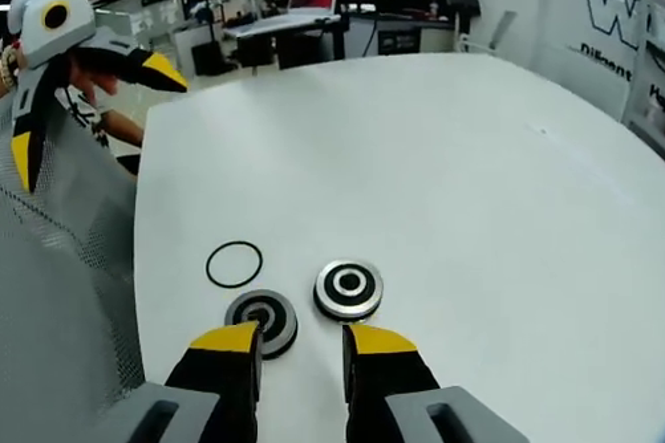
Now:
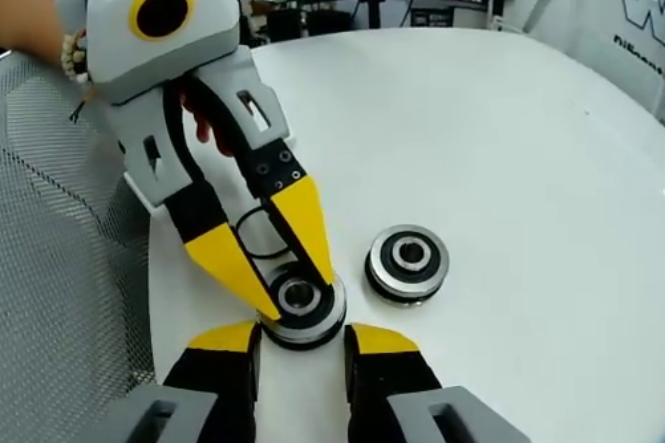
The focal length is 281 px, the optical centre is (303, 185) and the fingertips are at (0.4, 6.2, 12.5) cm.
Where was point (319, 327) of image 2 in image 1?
[274, 342]
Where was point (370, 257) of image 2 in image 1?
[317, 286]
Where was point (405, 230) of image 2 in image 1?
[346, 262]
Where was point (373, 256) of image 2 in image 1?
[318, 285]
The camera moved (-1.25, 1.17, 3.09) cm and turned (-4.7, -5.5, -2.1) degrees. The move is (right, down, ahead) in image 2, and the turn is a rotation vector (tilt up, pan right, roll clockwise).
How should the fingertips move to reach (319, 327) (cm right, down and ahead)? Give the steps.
Match in image 1: (274, 342)
Lens distortion: too large to triangulate
Depth by eye ≈ 11.1 cm
Right of the camera ≈ 0.7 cm
Down from the camera ≈ 6.2 cm
From the fingertips = (right, down, depth) - fingertips = (0.7, 6.2, 11.1) - (0.4, 6.2, 12.5) = (0.3, 0.0, -1.4) cm
Between the fingers? yes
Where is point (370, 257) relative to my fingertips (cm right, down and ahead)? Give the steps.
Match in image 1: (317, 286)
Lens distortion: too large to triangulate
Depth by eye ≈ 13.4 cm
Right of the camera ≈ 3.4 cm
Down from the camera ≈ 3.6 cm
From the fingertips = (right, down, depth) - fingertips = (3.4, 3.6, 13.4) - (0.4, 6.2, 12.5) = (3.0, -2.6, 0.9) cm
Between the fingers? no
